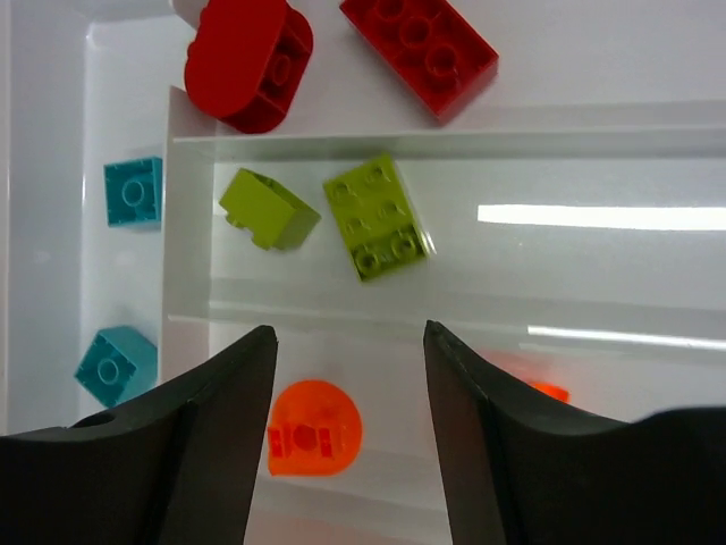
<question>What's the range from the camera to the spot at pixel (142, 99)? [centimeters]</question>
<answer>24.2</answer>
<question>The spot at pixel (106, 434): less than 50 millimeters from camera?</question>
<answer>no</answer>
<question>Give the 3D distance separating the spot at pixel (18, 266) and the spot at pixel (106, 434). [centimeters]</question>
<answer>21.2</answer>
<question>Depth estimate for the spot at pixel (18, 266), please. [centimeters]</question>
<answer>22.2</answer>
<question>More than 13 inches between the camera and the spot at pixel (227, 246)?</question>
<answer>no</answer>
